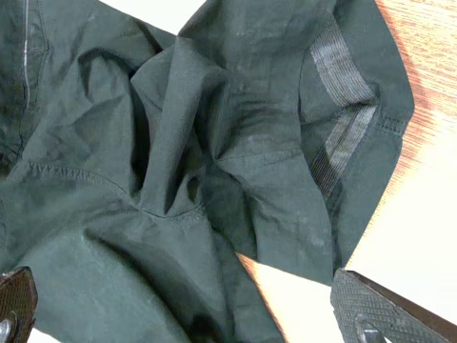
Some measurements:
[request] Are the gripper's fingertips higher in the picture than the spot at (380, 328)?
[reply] yes
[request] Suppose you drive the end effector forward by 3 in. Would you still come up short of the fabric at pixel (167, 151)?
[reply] yes
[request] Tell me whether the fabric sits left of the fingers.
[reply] yes
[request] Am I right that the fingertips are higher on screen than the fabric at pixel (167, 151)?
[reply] no
